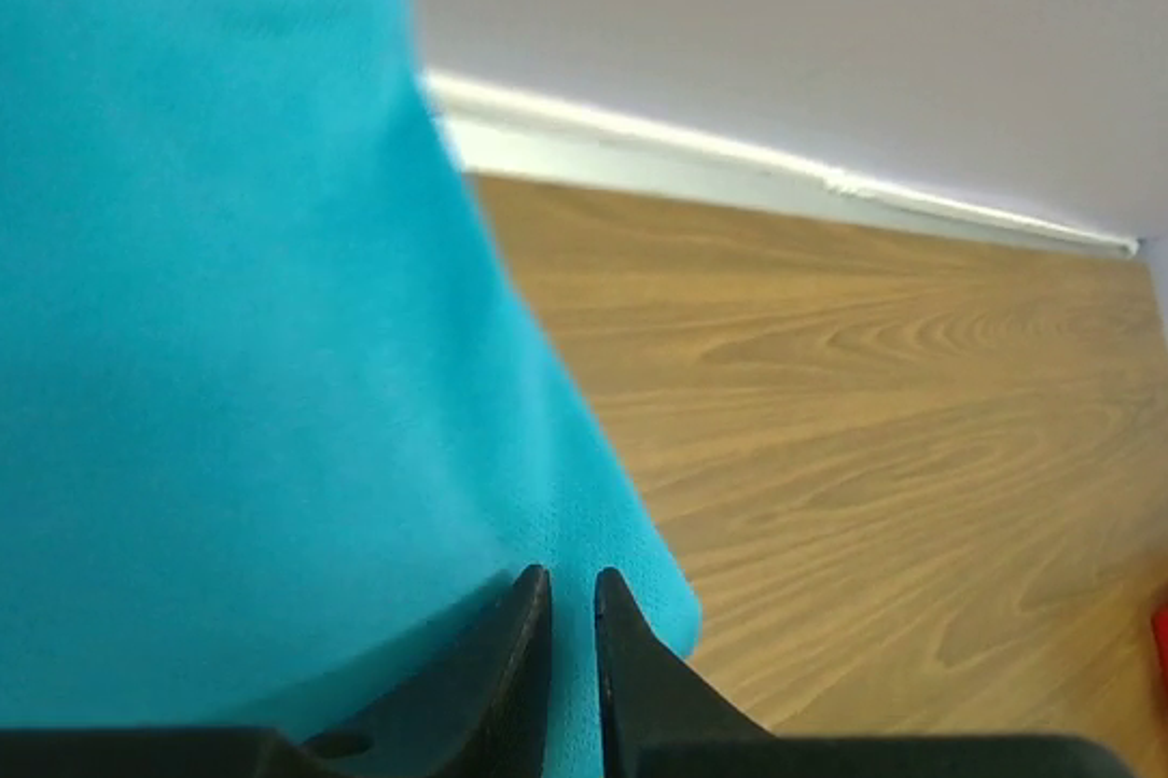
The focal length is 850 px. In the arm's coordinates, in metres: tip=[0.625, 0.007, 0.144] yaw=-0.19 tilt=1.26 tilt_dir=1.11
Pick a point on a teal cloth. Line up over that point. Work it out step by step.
Teal cloth: pixel (246, 421)
Spot straight below the gripper: (556, 584)
Gap right in the picture ≈ -0.053 m
Gap up in the picture ≈ 0.022 m
Picture right, in the arm's axes = (cos(yaw), sin(yaw)) = (cos(-0.19), sin(-0.19)) = (0.982, -0.189)
Picture up, in the arm's axes = (-sin(yaw), cos(yaw)) = (0.189, 0.982)
Move = gap right · picture right + gap up · picture up = -0.053 · (0.982, -0.189) + 0.022 · (0.189, 0.982) = (-0.048, 0.032) m
Target = tip + move = (0.625, 0.007) + (-0.048, 0.032) = (0.577, 0.039) m
Length of the move = √((-0.048)² + 0.032²) = 0.058 m
Lined up already (within 0.02 m)? 0.058 ≥ 0.02, so no
